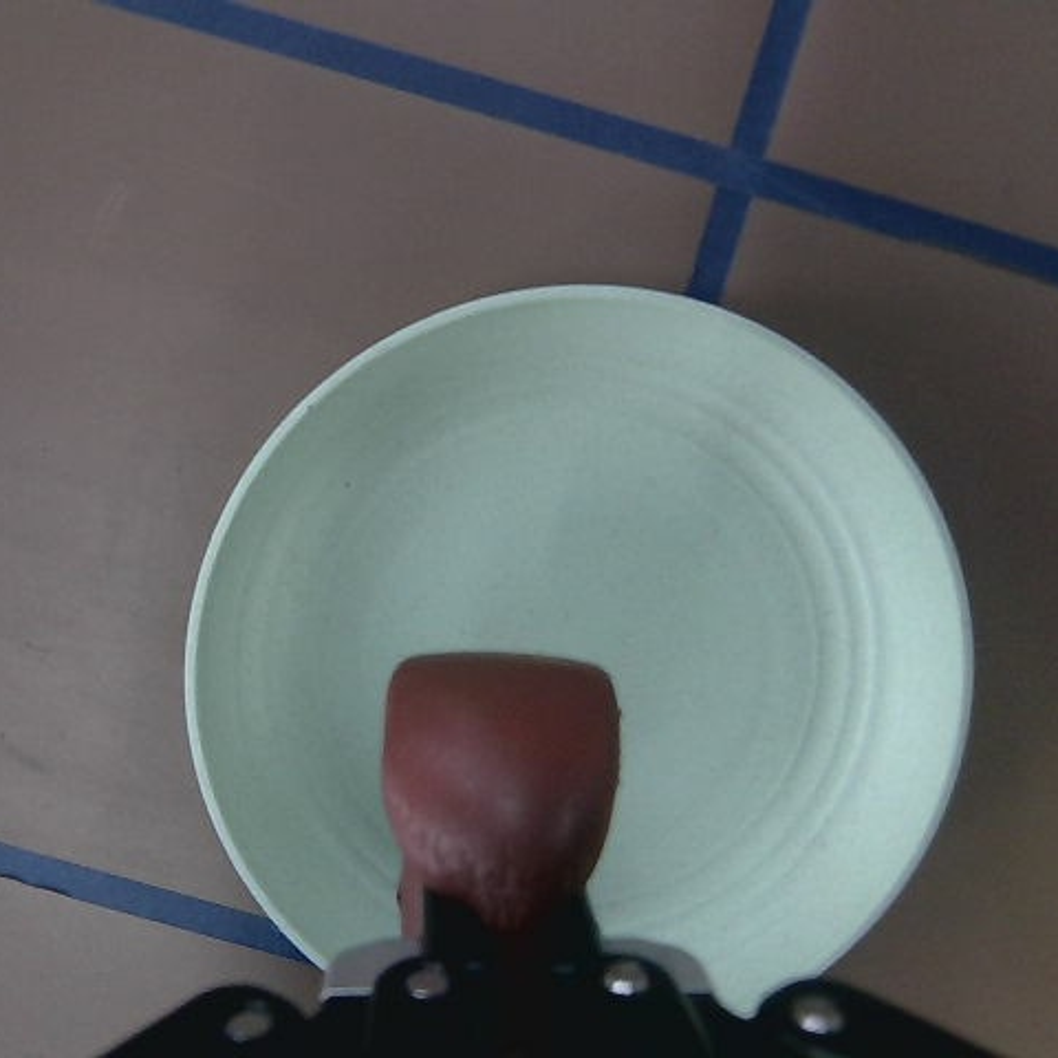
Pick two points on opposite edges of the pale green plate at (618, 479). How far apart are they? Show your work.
Actual size ≈ 19.7 cm
Edge pixels: (196, 593), (969, 682)
Apparent size = sqrt((969 - 196)^2 + (682 - 593)^2) = 778 px
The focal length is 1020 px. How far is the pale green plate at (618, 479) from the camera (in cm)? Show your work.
Distance = focal length * actual size / apparent size = 1020 * 19.7 / 778 = 25.8 cm
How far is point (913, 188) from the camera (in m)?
0.271
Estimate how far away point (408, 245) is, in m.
0.274
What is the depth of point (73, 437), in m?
0.280
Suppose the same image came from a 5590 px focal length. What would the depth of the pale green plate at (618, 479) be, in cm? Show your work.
Distance = focal length * actual size / apparent size = 5590 * 19.7 / 778 = 141.5 cm
